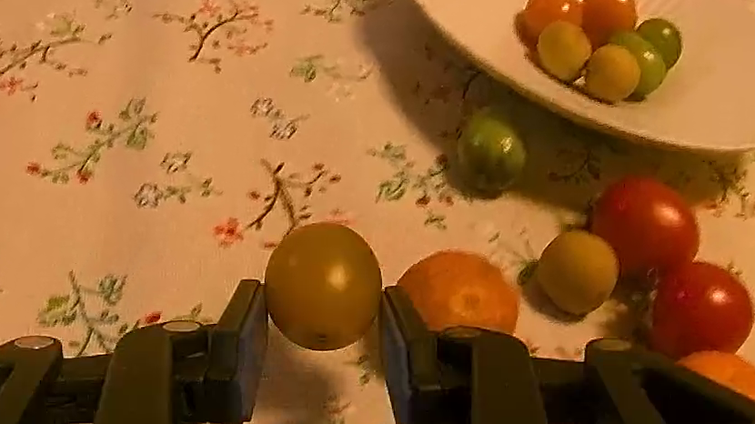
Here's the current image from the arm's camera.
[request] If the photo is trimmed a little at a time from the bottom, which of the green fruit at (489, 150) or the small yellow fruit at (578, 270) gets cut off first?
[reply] the small yellow fruit
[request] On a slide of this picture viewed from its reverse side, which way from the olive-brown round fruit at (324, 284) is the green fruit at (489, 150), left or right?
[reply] left
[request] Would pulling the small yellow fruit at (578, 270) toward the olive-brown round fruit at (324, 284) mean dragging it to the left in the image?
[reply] yes
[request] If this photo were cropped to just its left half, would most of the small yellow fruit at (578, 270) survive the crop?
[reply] no
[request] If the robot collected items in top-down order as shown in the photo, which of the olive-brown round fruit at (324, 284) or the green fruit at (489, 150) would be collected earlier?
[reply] the green fruit
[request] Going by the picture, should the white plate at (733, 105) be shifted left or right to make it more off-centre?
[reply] right
